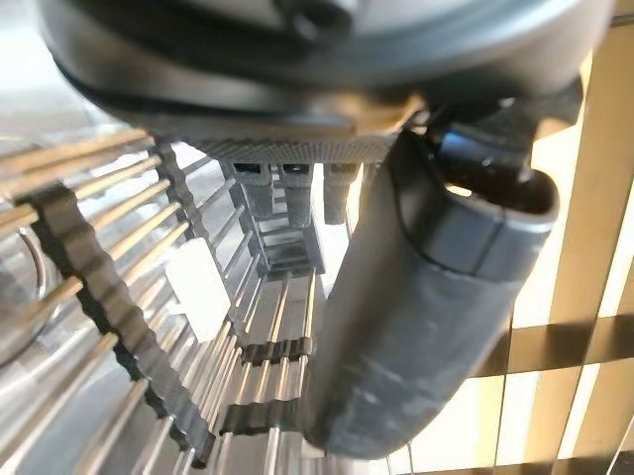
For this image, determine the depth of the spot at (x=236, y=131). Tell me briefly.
Looks like 6.2 centimetres.

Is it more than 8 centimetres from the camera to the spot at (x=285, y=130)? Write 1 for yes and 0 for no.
0

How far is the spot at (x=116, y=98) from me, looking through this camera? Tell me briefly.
5.2 centimetres.

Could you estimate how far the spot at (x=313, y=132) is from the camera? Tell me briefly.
I'd say 6.2 centimetres.

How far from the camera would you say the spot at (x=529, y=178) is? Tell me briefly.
Maybe 5.9 centimetres.

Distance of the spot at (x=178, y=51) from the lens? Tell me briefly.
4.6 centimetres or so.

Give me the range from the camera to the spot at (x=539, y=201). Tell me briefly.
The spot at (x=539, y=201) sits about 5.7 centimetres away.

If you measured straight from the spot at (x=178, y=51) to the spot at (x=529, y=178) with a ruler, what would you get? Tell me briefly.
~6.6 centimetres

